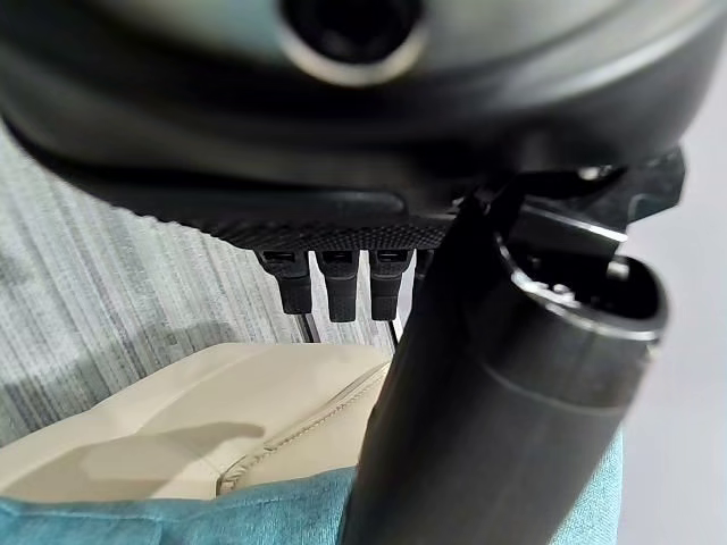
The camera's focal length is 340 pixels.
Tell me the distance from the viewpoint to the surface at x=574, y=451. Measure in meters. around 0.068m
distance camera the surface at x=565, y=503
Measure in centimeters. around 7.6cm
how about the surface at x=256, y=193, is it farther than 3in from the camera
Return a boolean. false
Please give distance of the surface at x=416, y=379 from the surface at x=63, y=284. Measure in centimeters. around 73.0cm
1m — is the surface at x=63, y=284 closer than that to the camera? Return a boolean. true
